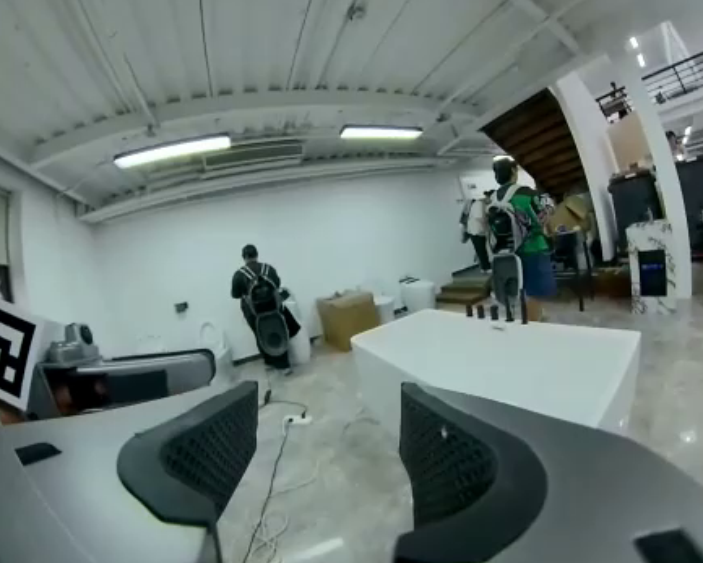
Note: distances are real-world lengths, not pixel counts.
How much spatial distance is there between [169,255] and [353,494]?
3.500 m

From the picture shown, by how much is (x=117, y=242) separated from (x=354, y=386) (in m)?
3.720

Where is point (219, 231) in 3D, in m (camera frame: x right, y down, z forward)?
(-1.899, -0.724, 3.194)

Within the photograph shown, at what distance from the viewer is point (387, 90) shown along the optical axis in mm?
2373

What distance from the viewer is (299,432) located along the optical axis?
63.52 inches

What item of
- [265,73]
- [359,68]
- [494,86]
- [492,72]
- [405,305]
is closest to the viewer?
[265,73]

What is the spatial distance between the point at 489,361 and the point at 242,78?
2696 millimetres

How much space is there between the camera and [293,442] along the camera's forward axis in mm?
1515

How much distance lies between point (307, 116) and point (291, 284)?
7.634 ft

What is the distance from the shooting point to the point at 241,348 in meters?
3.268

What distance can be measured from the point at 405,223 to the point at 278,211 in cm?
230.3

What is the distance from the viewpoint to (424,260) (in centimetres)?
461.7

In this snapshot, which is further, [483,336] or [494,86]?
[494,86]

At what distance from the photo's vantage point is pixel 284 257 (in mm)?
3570

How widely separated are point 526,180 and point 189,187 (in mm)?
7406

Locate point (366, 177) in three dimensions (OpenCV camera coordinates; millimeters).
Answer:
(287, -1848, 4167)

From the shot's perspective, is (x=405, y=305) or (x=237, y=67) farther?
(x=405, y=305)

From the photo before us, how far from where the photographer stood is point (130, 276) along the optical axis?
2.668 metres

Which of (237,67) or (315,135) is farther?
(315,135)

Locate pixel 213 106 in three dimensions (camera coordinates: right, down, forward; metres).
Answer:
(-1.219, -1.596, 1.696)

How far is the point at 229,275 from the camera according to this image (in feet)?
10.628

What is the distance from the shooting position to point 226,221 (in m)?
3.229

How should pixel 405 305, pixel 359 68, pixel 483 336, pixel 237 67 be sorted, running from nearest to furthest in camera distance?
1. pixel 483 336
2. pixel 237 67
3. pixel 359 68
4. pixel 405 305
